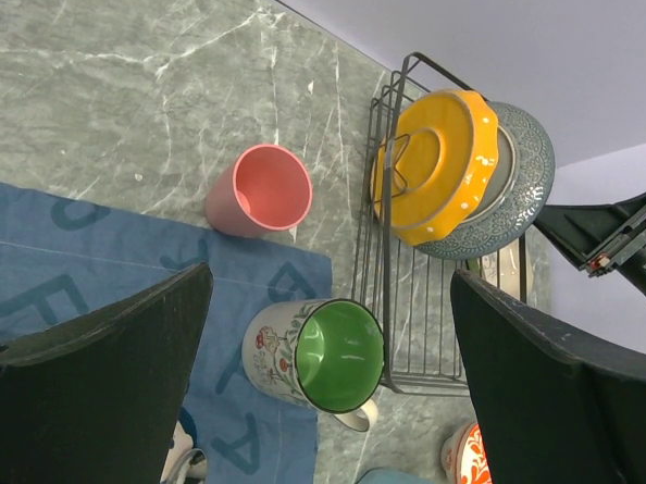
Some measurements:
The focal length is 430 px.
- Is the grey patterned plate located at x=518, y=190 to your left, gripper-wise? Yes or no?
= No
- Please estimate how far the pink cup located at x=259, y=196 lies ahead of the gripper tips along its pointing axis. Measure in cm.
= 22.6
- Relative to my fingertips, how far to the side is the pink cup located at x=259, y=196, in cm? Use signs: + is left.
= 8.9
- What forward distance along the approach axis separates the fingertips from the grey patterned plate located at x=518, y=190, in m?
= 0.237
